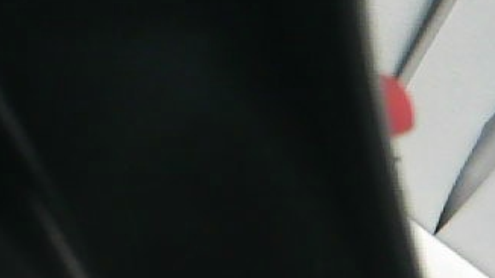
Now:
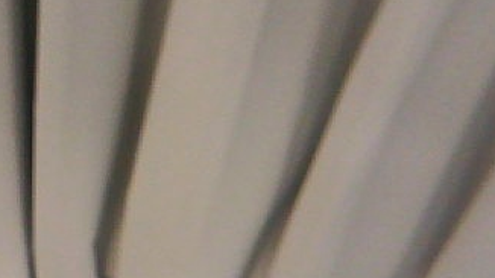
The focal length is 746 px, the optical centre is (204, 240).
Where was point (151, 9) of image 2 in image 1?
out of view
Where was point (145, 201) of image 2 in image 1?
out of view
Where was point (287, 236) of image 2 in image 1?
out of view
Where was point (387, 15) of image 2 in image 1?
out of view
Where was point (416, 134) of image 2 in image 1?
out of view
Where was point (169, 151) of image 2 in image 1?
out of view
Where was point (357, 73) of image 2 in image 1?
out of view
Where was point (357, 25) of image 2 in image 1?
out of view
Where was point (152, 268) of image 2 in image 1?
out of view
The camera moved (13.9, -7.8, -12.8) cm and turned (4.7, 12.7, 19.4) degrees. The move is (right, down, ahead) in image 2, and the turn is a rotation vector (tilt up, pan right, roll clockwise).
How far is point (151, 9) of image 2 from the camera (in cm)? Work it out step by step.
In image 1: out of view, so can't triangulate
Estimated depth ~ 51.8 cm
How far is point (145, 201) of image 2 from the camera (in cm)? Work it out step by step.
In image 1: out of view, so can't triangulate
Estimated depth ~ 58.8 cm
